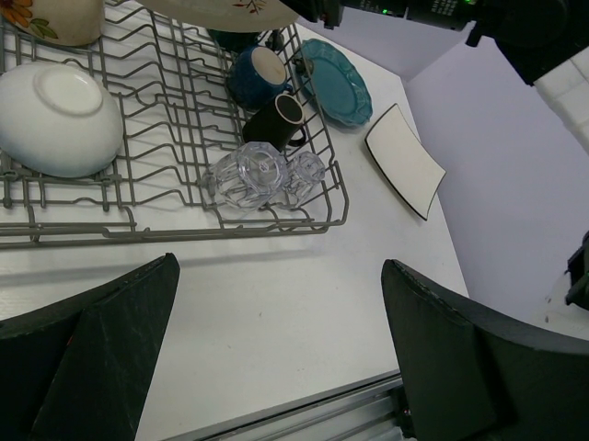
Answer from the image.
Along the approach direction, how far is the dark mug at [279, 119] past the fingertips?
337 mm.
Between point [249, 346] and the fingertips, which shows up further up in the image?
The fingertips.
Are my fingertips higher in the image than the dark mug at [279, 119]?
No.
